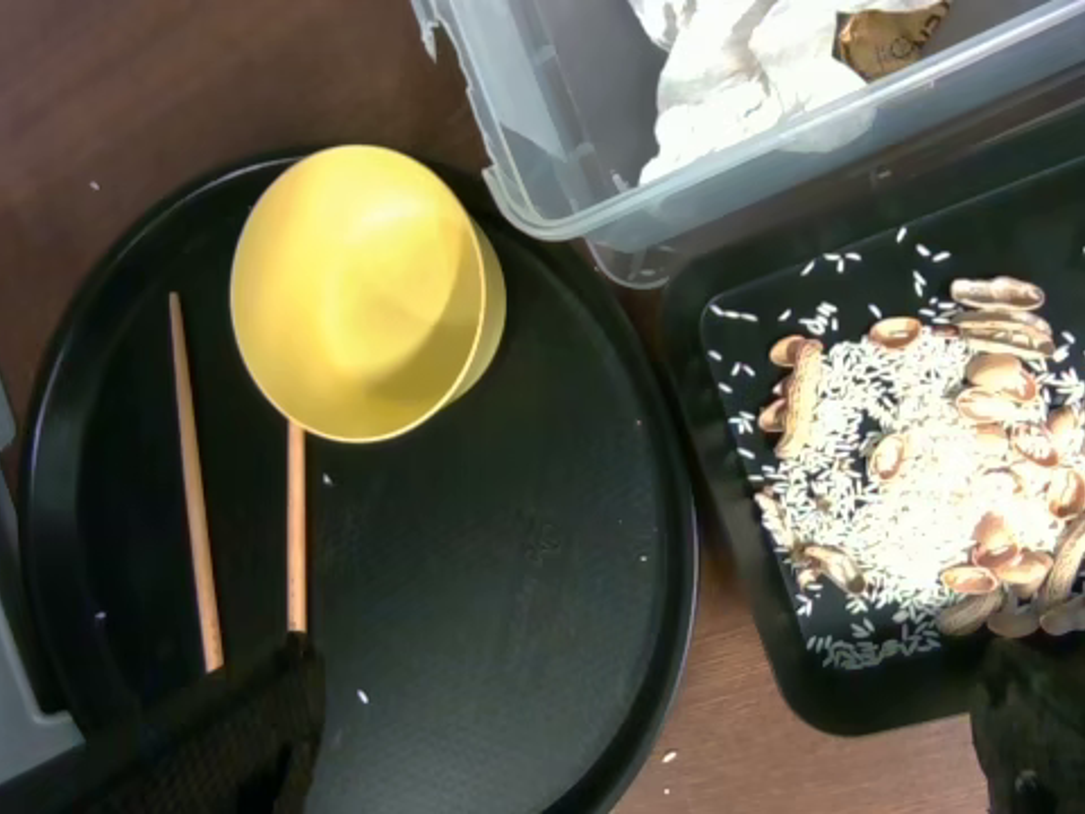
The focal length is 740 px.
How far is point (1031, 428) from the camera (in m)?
0.279
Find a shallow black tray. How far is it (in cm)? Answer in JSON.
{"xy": [502, 534], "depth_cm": 33.6}
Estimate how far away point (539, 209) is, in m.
0.230
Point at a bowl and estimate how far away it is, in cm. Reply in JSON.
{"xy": [367, 283], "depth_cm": 34.2}
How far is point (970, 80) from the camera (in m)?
0.221
